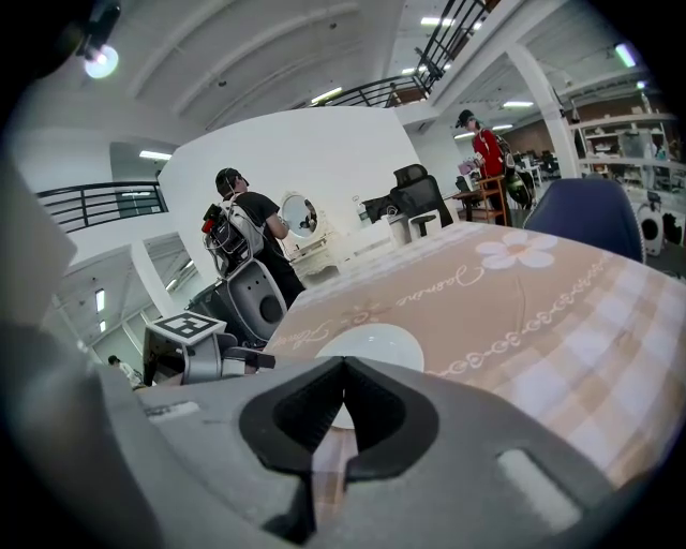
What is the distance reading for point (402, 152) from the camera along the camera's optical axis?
64.77 inches

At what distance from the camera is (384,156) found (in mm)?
1674

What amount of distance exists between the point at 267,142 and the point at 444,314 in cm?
253.9

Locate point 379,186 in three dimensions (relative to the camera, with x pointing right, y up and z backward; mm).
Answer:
(436, 1067, -1791)

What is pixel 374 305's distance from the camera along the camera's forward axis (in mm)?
310

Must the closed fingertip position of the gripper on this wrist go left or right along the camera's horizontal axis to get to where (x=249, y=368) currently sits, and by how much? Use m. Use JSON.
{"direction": "left", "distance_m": 0.088}

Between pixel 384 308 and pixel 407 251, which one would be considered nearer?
pixel 384 308

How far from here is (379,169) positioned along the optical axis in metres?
1.73

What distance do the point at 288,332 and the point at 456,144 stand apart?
17.969 ft

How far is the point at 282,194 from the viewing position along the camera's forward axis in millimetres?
1861

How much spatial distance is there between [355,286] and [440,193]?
1427mm

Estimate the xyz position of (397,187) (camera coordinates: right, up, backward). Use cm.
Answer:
(47.3, 77.7, -130.3)

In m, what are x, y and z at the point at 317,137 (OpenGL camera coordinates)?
(-0.316, 1.671, -1.627)

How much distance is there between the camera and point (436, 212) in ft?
3.98

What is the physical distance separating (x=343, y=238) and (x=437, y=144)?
459.5 centimetres

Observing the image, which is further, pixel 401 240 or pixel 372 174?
pixel 372 174

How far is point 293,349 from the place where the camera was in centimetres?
29.5

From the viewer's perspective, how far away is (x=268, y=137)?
1.62 metres

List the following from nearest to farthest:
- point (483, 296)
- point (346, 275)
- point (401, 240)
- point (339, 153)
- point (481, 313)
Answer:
point (481, 313), point (483, 296), point (346, 275), point (401, 240), point (339, 153)

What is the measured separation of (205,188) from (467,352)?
3.09m

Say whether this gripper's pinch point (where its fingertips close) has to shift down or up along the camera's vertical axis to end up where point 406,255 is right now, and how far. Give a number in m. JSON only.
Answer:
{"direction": "up", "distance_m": 0.109}

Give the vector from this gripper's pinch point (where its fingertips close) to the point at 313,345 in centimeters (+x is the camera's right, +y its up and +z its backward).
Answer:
(-4.8, -7.6, -17.1)

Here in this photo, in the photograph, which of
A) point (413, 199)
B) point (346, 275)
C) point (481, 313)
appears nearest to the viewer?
point (481, 313)

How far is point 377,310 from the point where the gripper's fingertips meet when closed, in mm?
195

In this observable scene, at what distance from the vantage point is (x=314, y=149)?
1.68 meters

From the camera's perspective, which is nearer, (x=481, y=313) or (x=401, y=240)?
(x=481, y=313)

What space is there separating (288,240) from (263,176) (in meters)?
0.93
